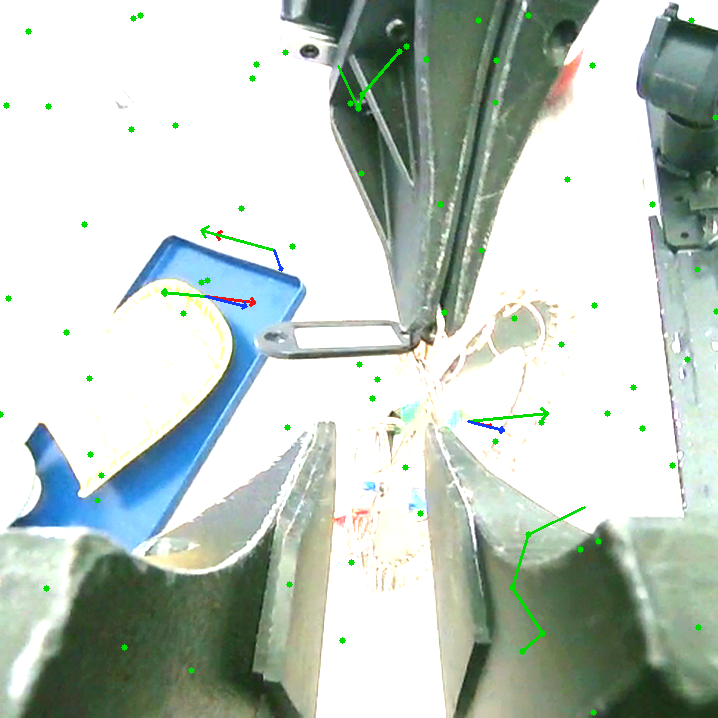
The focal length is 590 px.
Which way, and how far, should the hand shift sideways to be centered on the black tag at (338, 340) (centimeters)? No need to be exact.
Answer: Left 1 cm.
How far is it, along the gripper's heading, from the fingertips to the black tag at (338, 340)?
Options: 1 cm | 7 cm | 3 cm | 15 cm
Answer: 3 cm
